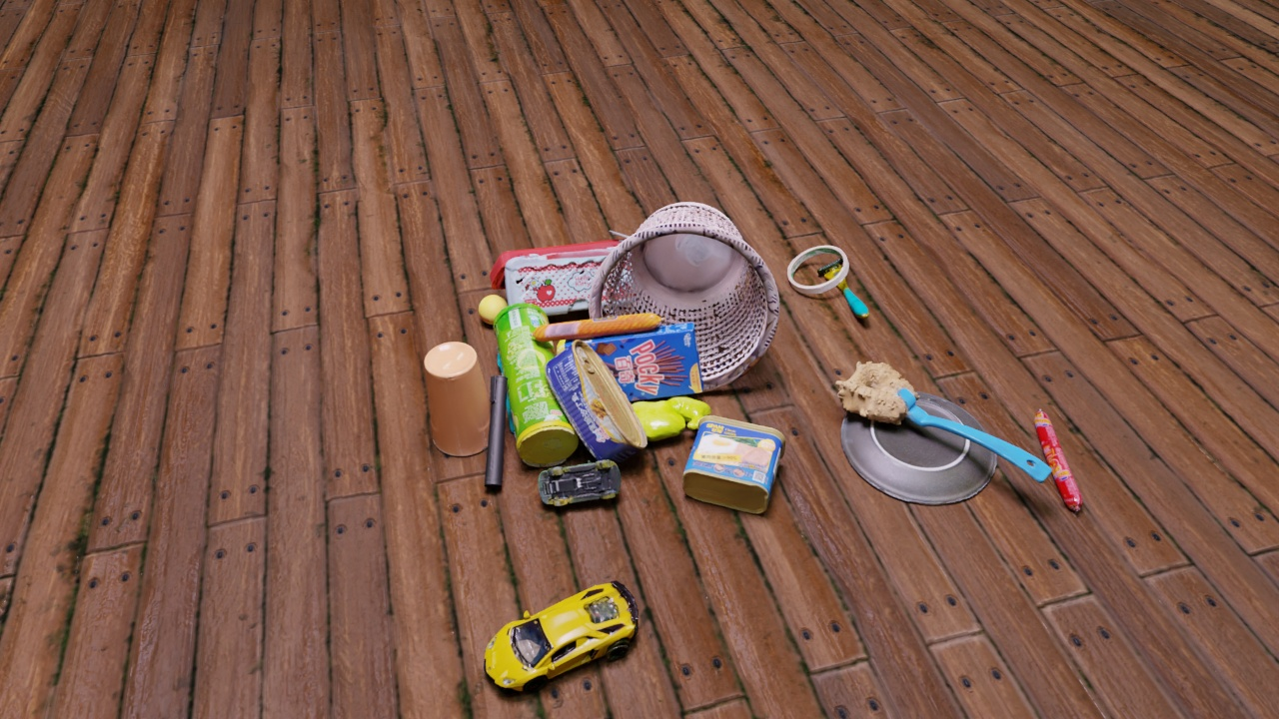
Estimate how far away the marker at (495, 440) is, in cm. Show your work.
Edges: (500, 375), (493, 491)
Physical span across the line of sight ≈ 13.4 cm
Apparent span = sqrt((500 - 493)^2 + (491 - 375)^2) = 116 px
Focal length ≈ 920 px
Depth = focal length * physical span / apparent span = 920 * 13.4 / 116 = 106.3 cm
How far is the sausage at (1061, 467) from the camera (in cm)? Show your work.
Edges: (1036, 412), (1078, 512)
Physical span across the line of sight ≈ 12.5 cm
Apparent span = sqrt((1078 - 1036)^2 + (512 - 412)^2) = 108 px
Depth = focal length * physical span / apparent span = 920 * 12.5 / 108 = 106.5 cm
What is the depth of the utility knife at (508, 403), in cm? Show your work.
Edges: (497, 352), (512, 435)
Physical span across the line of sight ≈ 10.5 cm
Apparent span = sqrt((512 - 497)^2 + (435 - 352)^2) = 84 px
Depth = focal length * physical span / apparent span = 920 * 10.5 / 84 = 115.0 cm
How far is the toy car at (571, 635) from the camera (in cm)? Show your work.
Edges: (484, 668), (639, 609)
Physical span across the line of sight ≈ 15.9 cm
Apparent span = sqrt((639 - 484)^2 + (668 - 609)^2) = 166 px
Depth = focal length * physical span / apparent span = 920 * 15.9 / 166 = 88.1 cm
